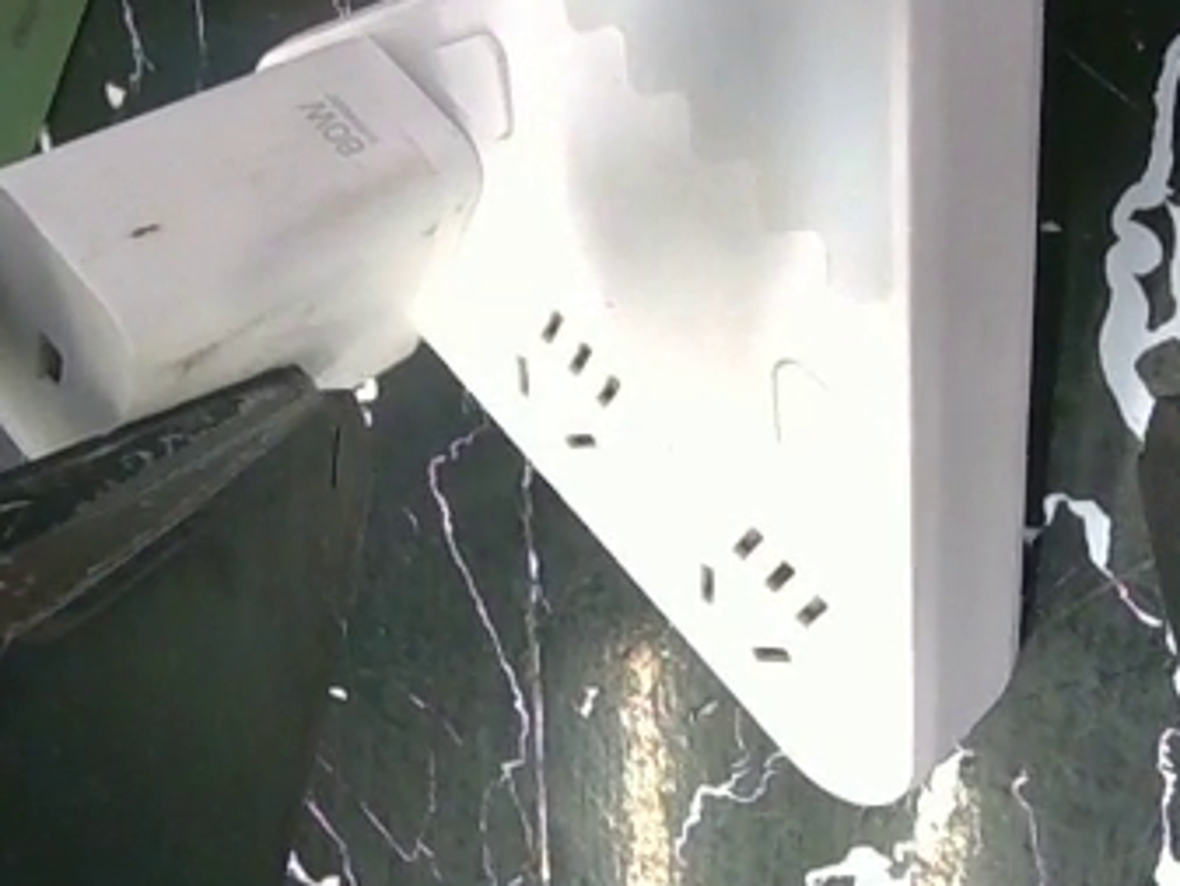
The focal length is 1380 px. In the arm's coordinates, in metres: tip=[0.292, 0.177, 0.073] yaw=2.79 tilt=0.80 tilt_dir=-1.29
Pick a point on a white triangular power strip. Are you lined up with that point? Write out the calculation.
White triangular power strip: at (737, 281)
Going straight down, the gripper lands at: (837, 374)
Error right in the image ≈ -0.014 m
Error up in the image ≈ 0.010 m
Image right, in the arm's axes = (cos(yaw), sin(yaw)) = (cos(2.79), sin(2.79)) = (-0.939, 0.344)
Image up, in the arm's axes = (-sin(yaw), cos(yaw)) = (-0.344, -0.939)
Move = error right · image right + error up · image up = -0.014 · (-0.939, 0.344) + 0.010 · (-0.344, -0.939) = (0.010, -0.014) m
Goal = tip + move = (0.292, 0.177) + (0.010, -0.014) = (0.302, 0.163) m
Length of the move = √(0.010² + (-0.014)²) = 0.017 m
Lined up (within 0.02 m)? 0.017 < 0.02, so yes
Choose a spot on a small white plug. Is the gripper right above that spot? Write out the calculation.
Small white plug: at (253, 229)
Going straight down, the gripper lands at: (837, 374)
Error right in the image ≈ -0.065 m
Error up in the image ≈ 0.017 m
Image right, in the arm's axes = (cos(yaw), sin(yaw)) = (cos(2.79), sin(2.79)) = (-0.939, 0.344)
Image up, in the arm's axes = (-sin(yaw), cos(yaw)) = (-0.344, -0.939)
Move = error right · image right + error up · image up = -0.065 · (-0.939, 0.344) + 0.017 · (-0.344, -0.939) = (0.055, -0.038) m
Goal = tip + move = (0.292, 0.177) + (0.055, -0.038) = (0.347, 0.139) m
Length of the move = √(0.055² + (-0.038)²) = 0.067 m
Lined up (within 0.02 m)? 0.067 ≥ 0.02, so no
